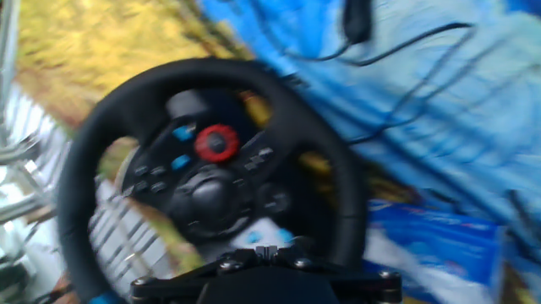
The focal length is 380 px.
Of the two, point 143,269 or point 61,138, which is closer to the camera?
point 143,269

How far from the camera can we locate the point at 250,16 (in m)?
0.446

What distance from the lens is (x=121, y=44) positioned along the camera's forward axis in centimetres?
58.9

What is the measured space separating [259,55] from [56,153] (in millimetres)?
581

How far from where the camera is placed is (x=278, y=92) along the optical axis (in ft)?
1.093

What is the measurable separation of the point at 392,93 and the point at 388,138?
0.047 metres

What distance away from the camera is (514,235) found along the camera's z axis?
36.0 cm

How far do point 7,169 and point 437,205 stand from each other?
1077 mm

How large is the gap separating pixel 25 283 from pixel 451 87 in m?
1.517

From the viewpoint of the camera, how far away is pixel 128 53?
1.927 feet

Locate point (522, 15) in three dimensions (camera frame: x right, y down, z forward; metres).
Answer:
(0.201, -0.107, 0.309)

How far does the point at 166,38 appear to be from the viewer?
53.3 centimetres

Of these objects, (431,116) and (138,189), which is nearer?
(138,189)

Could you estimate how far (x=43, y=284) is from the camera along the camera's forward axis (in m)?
1.257

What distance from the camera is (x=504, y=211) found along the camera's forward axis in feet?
1.178

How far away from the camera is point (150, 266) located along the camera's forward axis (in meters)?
0.694

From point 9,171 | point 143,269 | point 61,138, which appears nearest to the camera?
point 143,269

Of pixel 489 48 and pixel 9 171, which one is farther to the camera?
pixel 9 171

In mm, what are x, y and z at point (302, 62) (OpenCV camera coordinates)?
(32, -96, 427)

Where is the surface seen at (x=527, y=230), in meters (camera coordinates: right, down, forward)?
(0.234, 0.075, 0.353)

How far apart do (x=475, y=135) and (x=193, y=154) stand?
258 mm

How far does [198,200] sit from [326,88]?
0.190 meters

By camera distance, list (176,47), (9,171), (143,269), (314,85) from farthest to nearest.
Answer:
(9,171) → (143,269) → (176,47) → (314,85)
